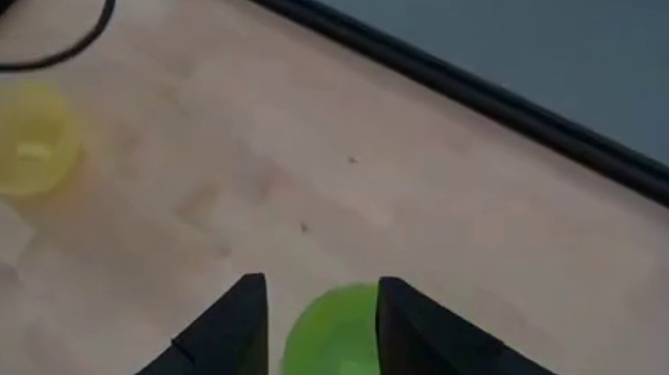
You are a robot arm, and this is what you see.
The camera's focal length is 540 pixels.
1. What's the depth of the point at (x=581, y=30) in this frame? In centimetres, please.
131.5
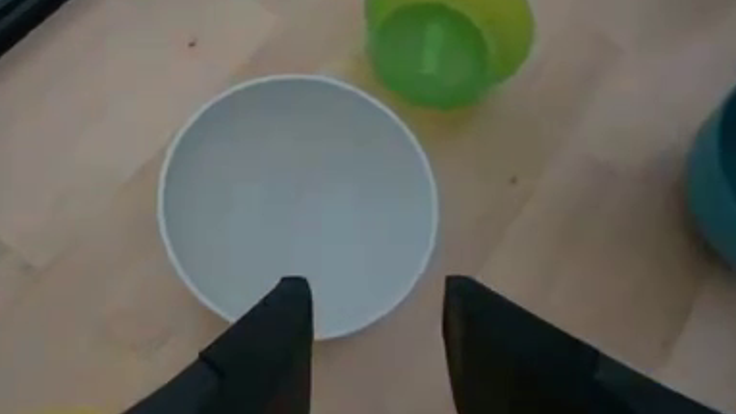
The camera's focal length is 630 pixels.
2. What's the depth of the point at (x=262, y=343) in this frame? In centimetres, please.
7.8
